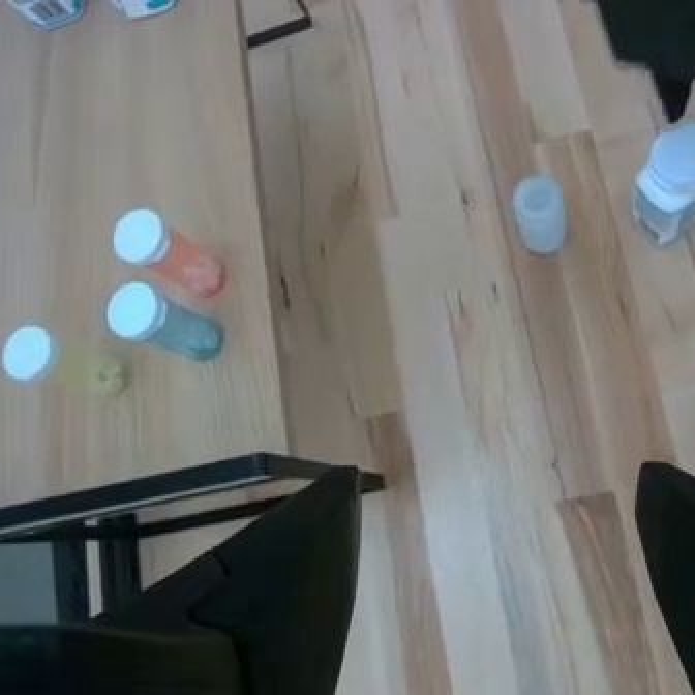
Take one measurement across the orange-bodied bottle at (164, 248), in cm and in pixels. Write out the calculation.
Actual size ≈ 6.4 cm
Opposite edges: (116, 224), (224, 278)
Size in the image = sqrt((224 - 116)^2 + (278 - 224)^2) = 121 px
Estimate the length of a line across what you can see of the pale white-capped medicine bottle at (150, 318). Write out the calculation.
Actual size ≈ 6.2 cm
Opposite edges: (110, 298), (217, 352)
Size in the image = sqrt((217 - 110)^2 + (352 - 298)^2) = 120 px
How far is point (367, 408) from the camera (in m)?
0.50
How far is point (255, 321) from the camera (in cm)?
36.5
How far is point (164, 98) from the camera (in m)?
0.41
